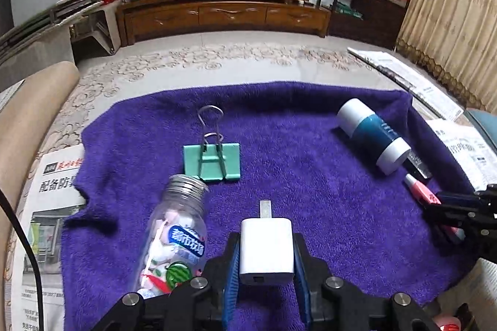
| depth to the white plug adapter near (265, 236) | 105 mm |
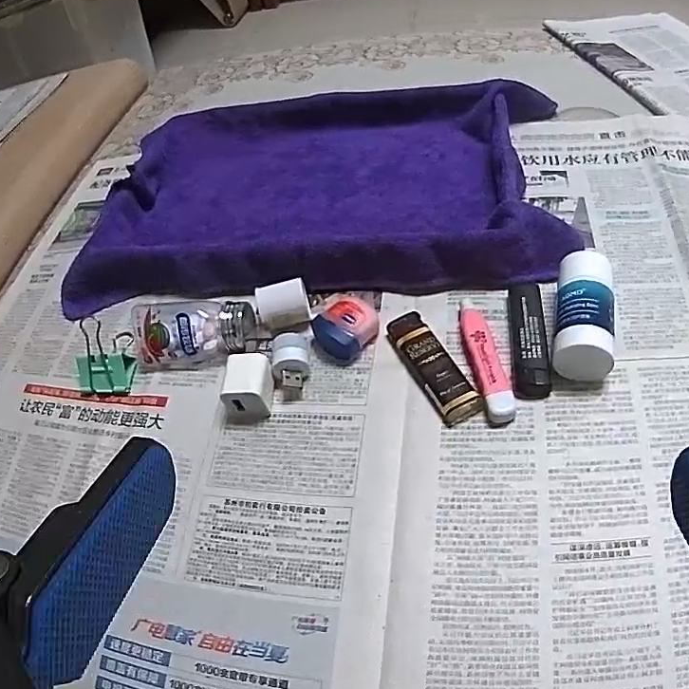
| depth to the white-capped blue bottle near (583, 307) | 326 mm |
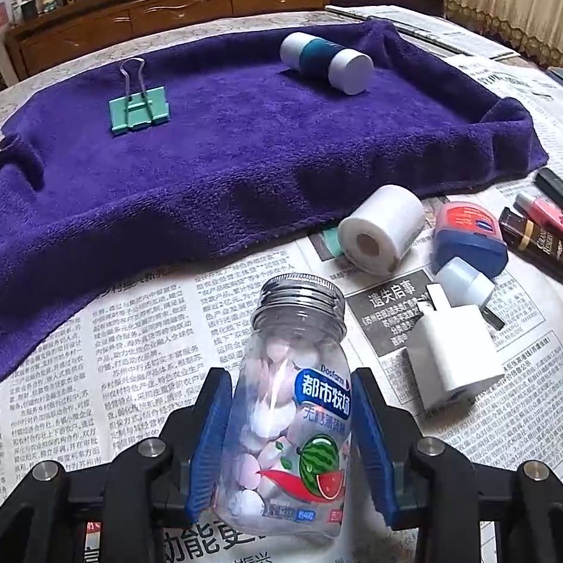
| depth to the purple terry towel near (303, 174) | 152 mm |
